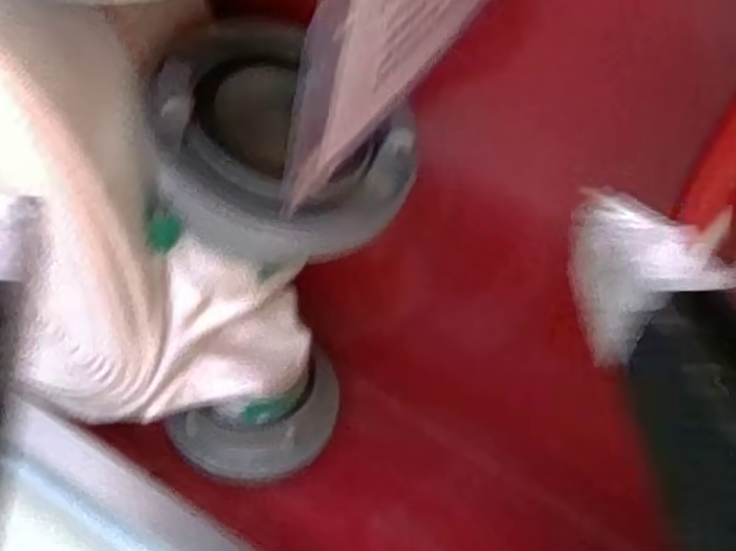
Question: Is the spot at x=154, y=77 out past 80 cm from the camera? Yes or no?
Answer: no

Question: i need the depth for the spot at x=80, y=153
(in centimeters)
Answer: Depth: 32.1 cm.

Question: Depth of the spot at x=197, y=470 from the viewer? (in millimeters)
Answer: Its depth is about 518 mm.

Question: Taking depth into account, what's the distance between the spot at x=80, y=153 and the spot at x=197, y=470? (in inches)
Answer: About 10.0 in apart.

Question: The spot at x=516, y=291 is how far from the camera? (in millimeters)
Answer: Depth: 431 mm.

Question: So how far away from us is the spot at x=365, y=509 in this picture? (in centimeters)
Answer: The spot at x=365, y=509 sits about 52.8 cm away.

